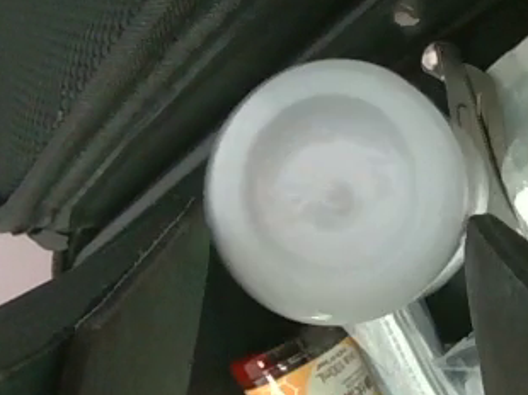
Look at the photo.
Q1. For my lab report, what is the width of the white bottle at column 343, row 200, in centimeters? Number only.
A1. 4.7

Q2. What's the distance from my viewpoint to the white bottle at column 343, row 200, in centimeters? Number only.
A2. 13.3

